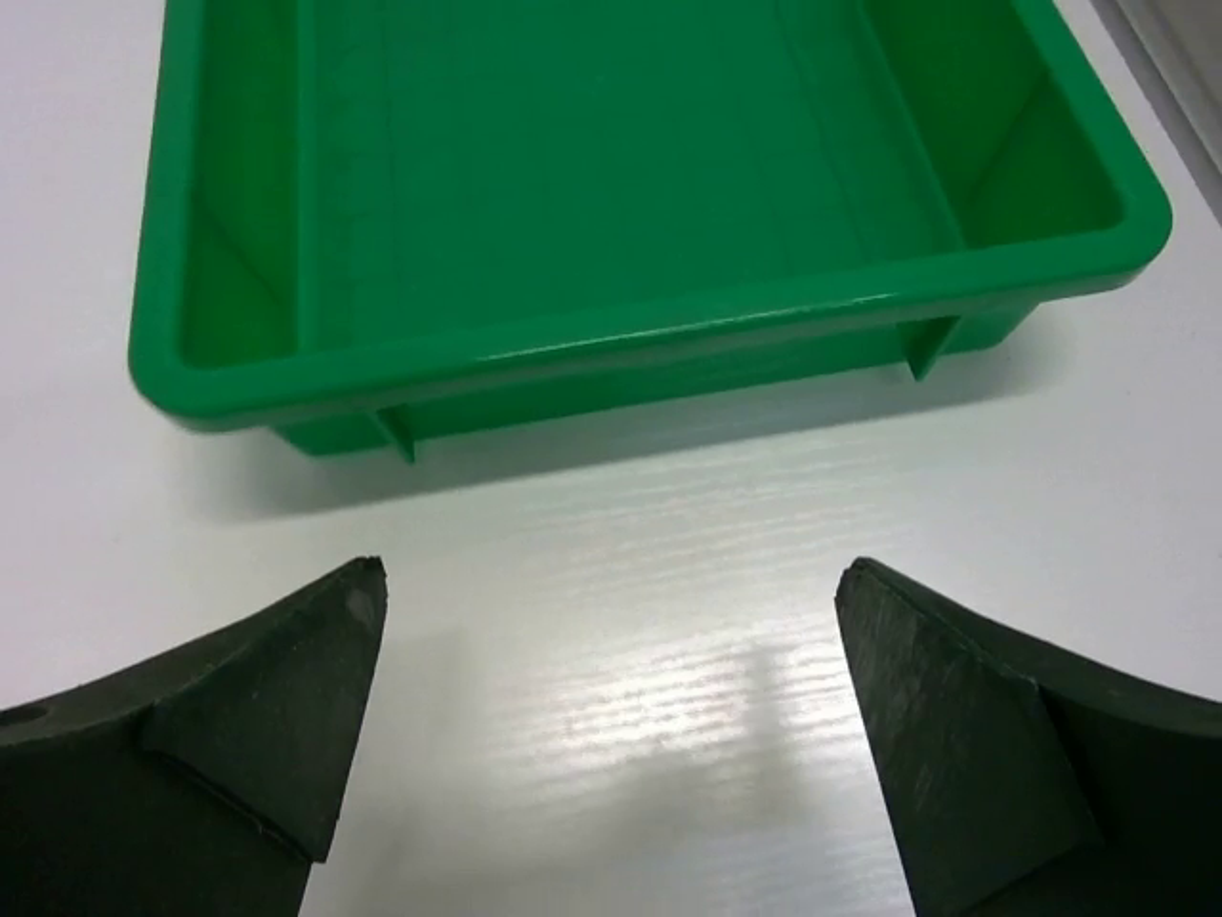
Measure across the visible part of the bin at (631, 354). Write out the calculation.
Real size ≈ 24.0 cm
Edge pixels: (142, 231), (1169, 231)
Apparent size = 1169 − 142 = 1027 px
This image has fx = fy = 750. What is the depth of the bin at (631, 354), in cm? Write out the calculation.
Depth = focal length × real size / apparent size = 750 × 24.0 / 1027 = 17.5 cm
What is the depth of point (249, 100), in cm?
22.5
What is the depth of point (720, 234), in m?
0.244
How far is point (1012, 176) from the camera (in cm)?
21.8
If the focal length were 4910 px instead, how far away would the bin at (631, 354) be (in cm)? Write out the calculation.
Depth = focal length × real size / apparent size = 4910 × 24.0 / 1027 = 114.7 cm
